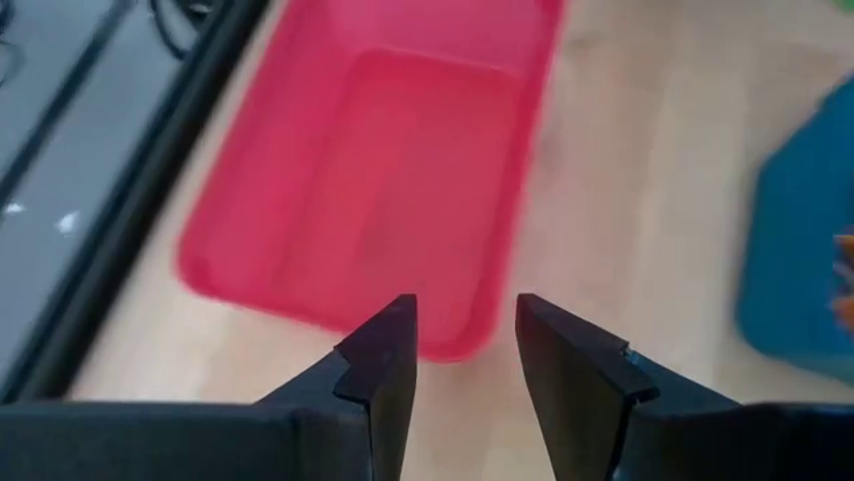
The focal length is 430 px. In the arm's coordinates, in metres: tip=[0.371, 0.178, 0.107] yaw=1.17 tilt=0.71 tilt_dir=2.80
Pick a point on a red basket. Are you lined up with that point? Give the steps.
Red basket: at (380, 159)
Where the gripper would land, going straight down: (464, 361)
Offset right in the picture ≈ -0.044 m
Offset up in the picture ≈ 0.109 m
Picture right, in the arm's axes = (cos(yaw), sin(yaw)) = (cos(1.17), sin(1.17)) = (0.390, 0.921)
Picture up, in the arm's axes = (-sin(yaw), cos(yaw)) = (-0.921, 0.390)
Move = offset right × picture right + offset up × picture up = -0.044 × (0.390, 0.921) + 0.109 × (-0.921, 0.390) = (-0.118, 0.002) m
Target = tip + move = (0.371, 0.178) + (-0.118, 0.002) = (0.253, 0.180) m
Length of the move = √((-0.118)² + 0.002²) = 0.118 m
Lined up (within 0.02 m)? 0.118 ≥ 0.02, so no
